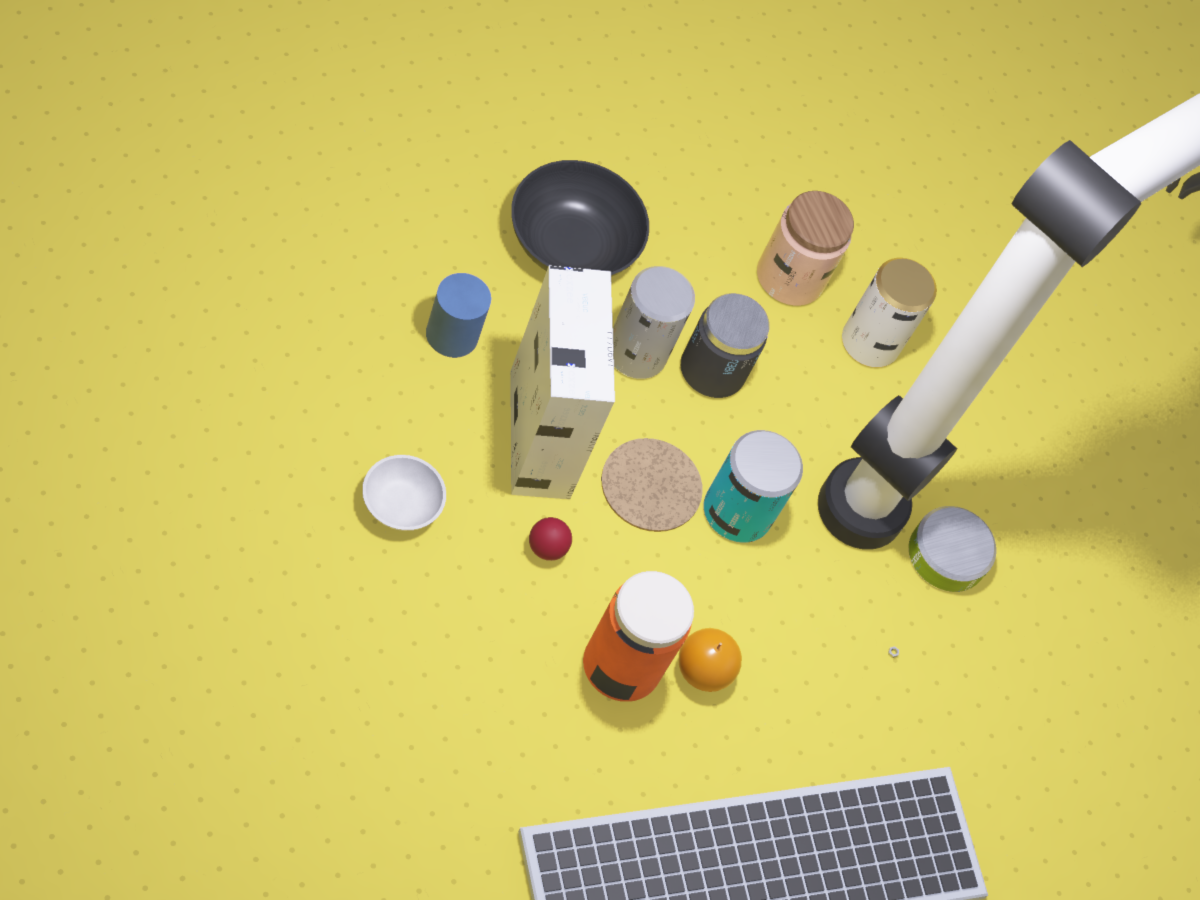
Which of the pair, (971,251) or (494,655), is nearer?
(494,655)

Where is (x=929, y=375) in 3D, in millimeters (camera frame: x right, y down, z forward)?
(303, -68, 2045)

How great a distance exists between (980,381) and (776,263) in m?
0.396

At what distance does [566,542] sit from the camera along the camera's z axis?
7.090 feet

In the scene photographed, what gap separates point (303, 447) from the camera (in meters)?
2.188

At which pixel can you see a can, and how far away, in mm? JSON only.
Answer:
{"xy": [752, 486], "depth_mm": 2150}

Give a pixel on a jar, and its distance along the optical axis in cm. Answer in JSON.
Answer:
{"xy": [805, 248], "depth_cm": 231.2}

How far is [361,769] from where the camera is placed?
204.3 cm

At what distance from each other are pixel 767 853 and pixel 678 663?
20.1 cm

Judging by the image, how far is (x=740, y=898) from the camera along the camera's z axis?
80.54 inches

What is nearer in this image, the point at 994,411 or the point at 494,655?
the point at 494,655

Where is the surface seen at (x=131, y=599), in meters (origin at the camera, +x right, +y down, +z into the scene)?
(-0.437, 0.139, 2.073)

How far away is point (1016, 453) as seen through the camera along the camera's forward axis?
93.35 inches

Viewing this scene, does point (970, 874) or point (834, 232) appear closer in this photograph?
point (970, 874)

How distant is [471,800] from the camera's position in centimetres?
205.2

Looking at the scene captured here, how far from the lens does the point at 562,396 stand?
204.4 cm

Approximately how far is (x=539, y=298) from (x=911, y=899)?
670mm

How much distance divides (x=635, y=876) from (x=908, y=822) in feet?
0.910

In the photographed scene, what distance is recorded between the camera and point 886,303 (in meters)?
2.284
